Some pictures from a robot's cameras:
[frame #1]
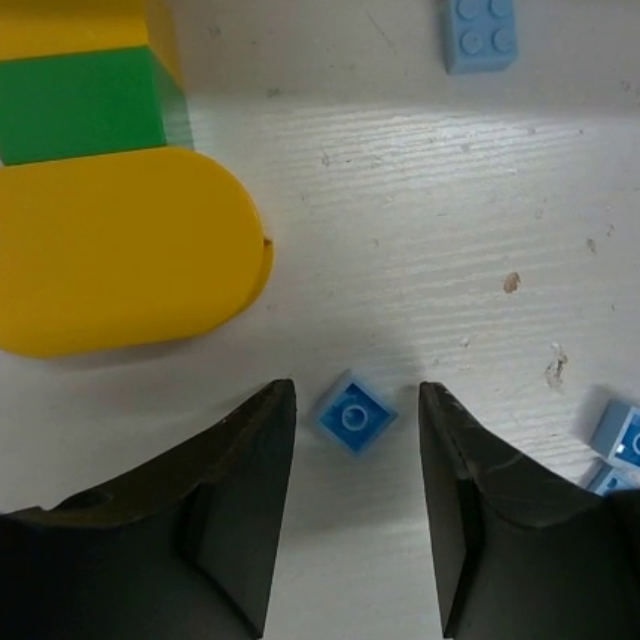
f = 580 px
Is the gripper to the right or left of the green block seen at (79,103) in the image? right
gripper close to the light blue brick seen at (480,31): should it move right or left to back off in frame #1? left
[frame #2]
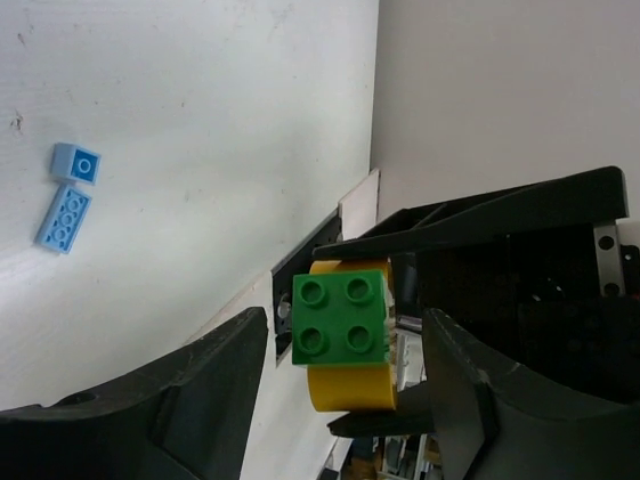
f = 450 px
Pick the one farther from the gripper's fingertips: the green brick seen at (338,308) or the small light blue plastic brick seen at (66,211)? small light blue plastic brick
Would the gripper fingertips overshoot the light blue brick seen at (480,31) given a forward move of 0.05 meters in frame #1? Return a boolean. False
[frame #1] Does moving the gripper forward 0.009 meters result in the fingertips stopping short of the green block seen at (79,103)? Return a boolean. True
